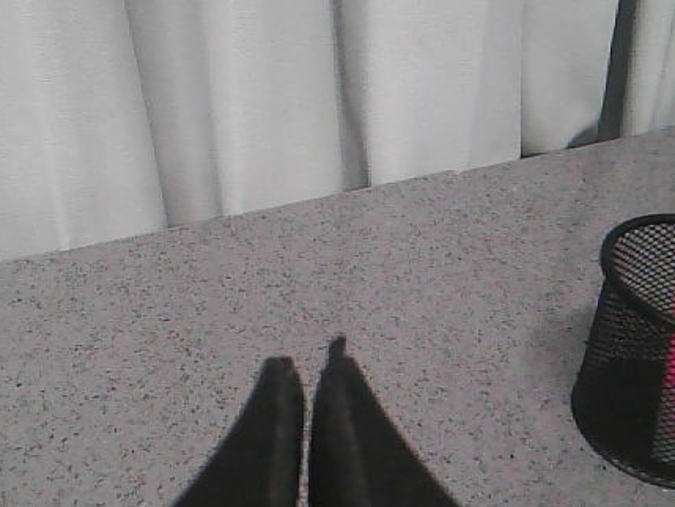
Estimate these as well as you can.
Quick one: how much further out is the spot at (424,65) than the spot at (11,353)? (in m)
0.105 metres.

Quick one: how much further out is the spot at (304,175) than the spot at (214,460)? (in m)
0.475 metres.

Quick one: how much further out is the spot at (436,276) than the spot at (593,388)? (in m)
0.105 metres.

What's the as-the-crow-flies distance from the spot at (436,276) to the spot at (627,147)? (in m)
0.240 metres.

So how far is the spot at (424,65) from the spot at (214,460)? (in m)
0.480 metres.

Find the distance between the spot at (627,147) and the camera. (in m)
0.629 metres.

